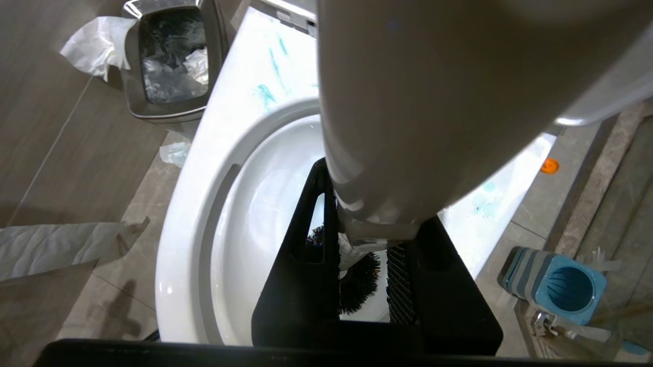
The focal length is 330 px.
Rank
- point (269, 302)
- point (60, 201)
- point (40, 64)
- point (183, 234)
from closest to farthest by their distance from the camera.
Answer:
point (269, 302)
point (183, 234)
point (40, 64)
point (60, 201)

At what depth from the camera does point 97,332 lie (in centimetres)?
86.9

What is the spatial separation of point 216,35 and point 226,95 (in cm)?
21.5

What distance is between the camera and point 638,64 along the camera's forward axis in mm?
242

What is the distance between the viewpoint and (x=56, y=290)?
0.782 metres

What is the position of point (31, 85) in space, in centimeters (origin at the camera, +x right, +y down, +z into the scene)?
(-47.5, -15.2, 52.8)

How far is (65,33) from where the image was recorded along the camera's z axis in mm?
535

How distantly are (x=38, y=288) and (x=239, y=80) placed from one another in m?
0.712

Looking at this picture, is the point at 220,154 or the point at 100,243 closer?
the point at 220,154

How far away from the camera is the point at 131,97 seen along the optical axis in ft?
1.876

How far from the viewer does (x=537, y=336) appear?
714 mm

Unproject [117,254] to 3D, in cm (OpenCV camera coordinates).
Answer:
(-55.8, 19.5, 87.0)

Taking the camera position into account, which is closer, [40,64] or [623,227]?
[40,64]

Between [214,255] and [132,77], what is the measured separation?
1.160 feet

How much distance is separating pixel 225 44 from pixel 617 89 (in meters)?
0.546

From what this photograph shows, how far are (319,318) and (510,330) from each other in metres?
0.883

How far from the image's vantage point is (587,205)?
716 millimetres

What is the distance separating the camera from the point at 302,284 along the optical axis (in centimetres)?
7.6

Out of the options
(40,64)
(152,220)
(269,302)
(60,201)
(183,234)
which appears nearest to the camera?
(269,302)

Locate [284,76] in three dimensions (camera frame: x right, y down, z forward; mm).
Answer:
(-53, -132, 416)

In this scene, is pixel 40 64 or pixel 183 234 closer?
pixel 183 234

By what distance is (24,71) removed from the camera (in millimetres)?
510

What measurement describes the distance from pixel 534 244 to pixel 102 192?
1019 mm
